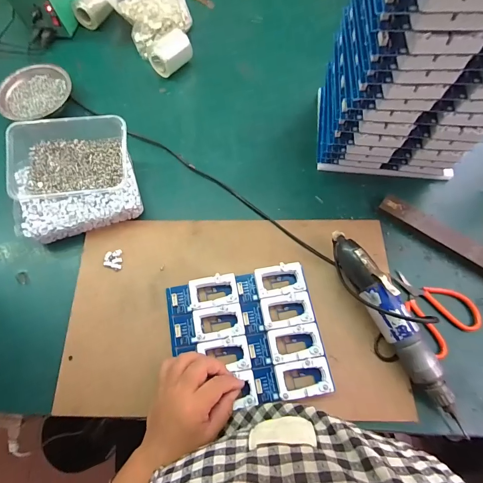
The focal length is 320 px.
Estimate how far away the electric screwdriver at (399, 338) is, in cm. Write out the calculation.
Opposite edges: (331, 241), (467, 436)
Physical size across the line of sight ≈ 29.2 cm
Apparent size = √((467 - 331)² + (436 - 241)²) = 238 px
Depth = focal length × physical size / apparent size = 320 × 29.2 / 238 = 39.3 cm
